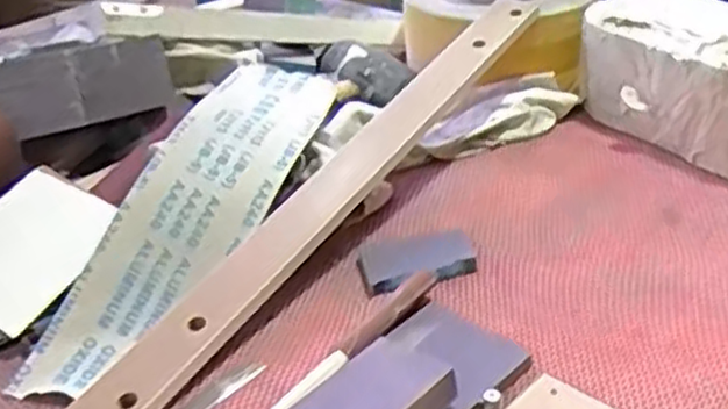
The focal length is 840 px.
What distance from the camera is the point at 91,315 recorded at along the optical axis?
67.5 centimetres

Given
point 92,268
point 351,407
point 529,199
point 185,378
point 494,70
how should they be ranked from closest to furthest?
1. point 351,407
2. point 185,378
3. point 92,268
4. point 529,199
5. point 494,70

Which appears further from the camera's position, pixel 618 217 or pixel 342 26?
pixel 342 26

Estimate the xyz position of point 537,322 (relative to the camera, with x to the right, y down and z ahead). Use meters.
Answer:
(0.139, 0.094, 0.665)

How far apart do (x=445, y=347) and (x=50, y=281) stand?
1.356 ft

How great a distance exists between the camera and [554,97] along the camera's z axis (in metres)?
0.93

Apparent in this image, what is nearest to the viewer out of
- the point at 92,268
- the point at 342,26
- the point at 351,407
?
the point at 351,407

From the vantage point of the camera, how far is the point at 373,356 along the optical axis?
1.947ft

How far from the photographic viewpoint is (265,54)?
1026 millimetres

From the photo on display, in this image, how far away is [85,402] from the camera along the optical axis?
1.973ft

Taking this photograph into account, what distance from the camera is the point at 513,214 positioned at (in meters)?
0.78

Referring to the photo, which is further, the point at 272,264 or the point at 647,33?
the point at 647,33

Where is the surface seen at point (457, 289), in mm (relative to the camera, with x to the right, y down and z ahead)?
(77, 70, 689)

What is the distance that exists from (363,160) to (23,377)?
32.5 centimetres

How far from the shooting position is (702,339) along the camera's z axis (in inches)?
24.72

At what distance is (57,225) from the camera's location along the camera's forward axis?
30.68 inches

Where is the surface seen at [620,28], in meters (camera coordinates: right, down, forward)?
(0.269, -0.185, 0.861)

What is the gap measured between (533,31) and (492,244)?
30.0 centimetres

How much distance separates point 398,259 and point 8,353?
1.052ft

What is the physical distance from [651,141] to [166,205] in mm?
495

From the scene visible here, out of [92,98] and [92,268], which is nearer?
[92,268]

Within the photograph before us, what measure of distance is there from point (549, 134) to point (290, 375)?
0.43 m

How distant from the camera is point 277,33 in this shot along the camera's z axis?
1.02 meters
